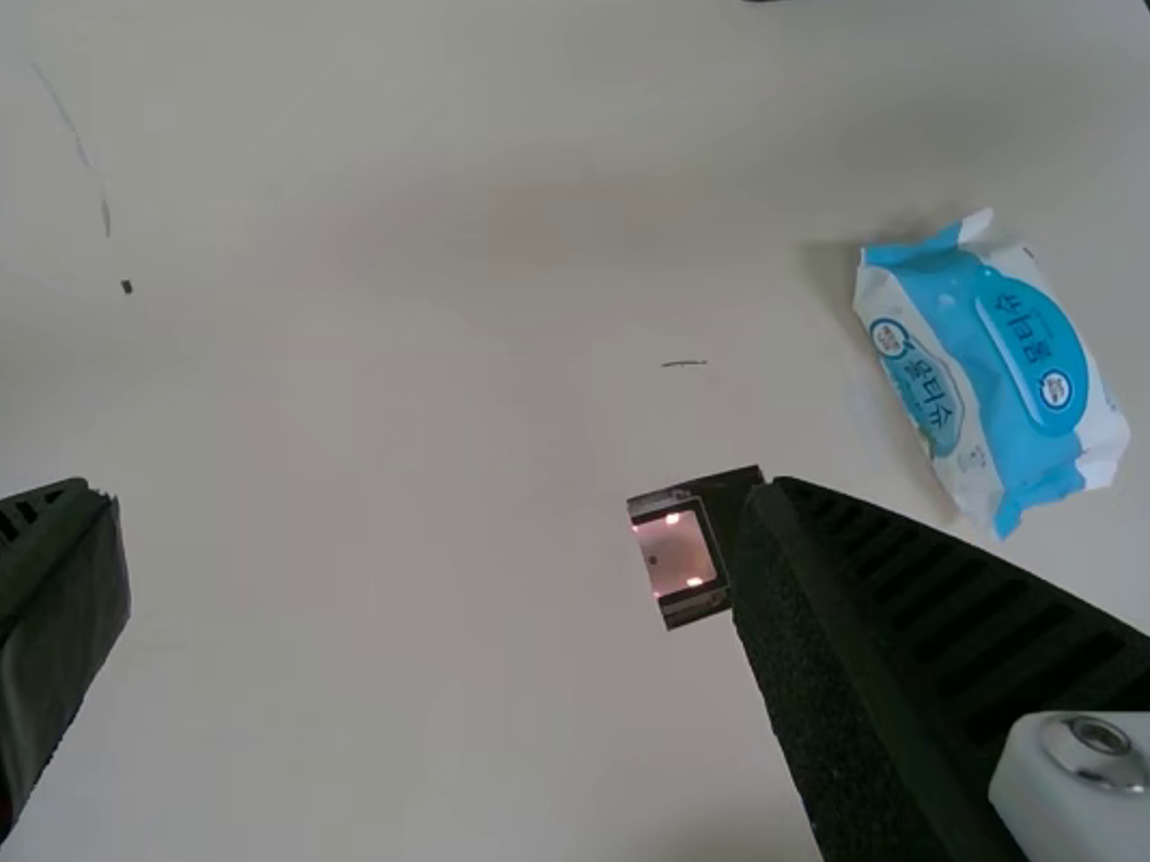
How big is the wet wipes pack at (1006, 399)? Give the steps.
True span ≈ 13.4 cm
Endpoints: (927, 240), (1056, 498)
Span in pixels = √((1056 - 927)² + (498 - 240)²) = 288 px
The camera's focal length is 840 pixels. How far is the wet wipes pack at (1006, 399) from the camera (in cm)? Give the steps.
Depth = focal length · true span / span in pixels = 840 · 13.4 / 288 = 39.1 cm
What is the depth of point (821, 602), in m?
0.090
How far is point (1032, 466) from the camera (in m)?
0.368
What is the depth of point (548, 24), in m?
0.443
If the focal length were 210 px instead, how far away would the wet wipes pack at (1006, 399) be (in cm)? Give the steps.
Depth = focal length · true span / span in pixels = 210 · 13.4 / 288 = 9.8 cm
